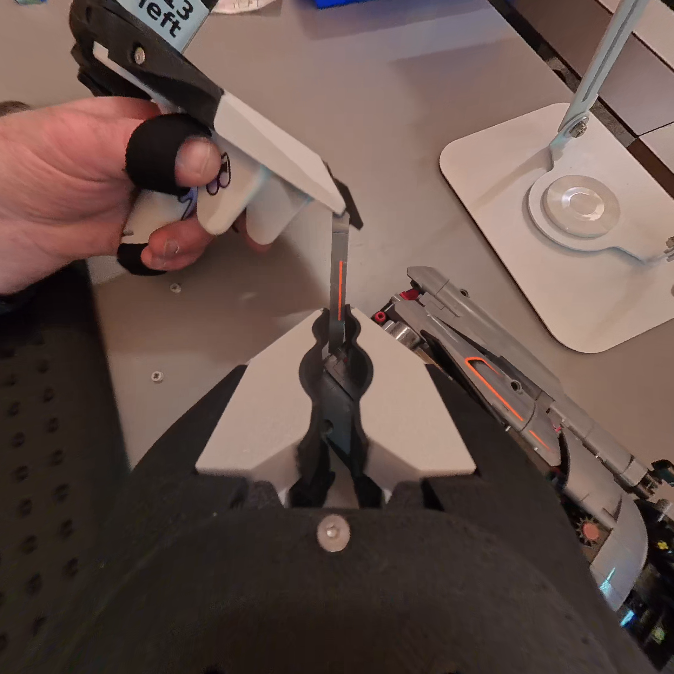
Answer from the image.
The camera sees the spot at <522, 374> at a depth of 6.0 in.
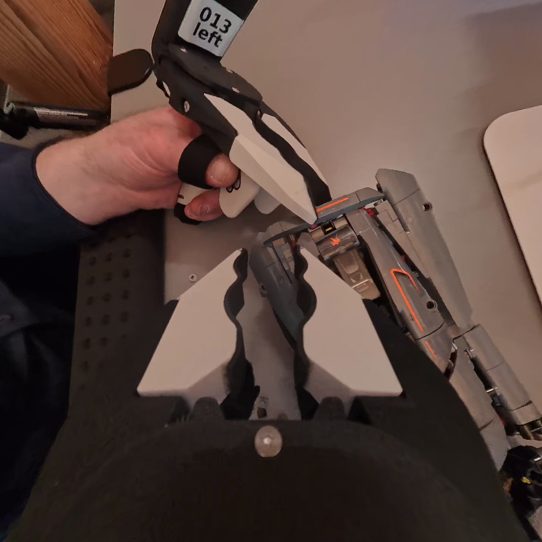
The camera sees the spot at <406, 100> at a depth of 9.9 in.
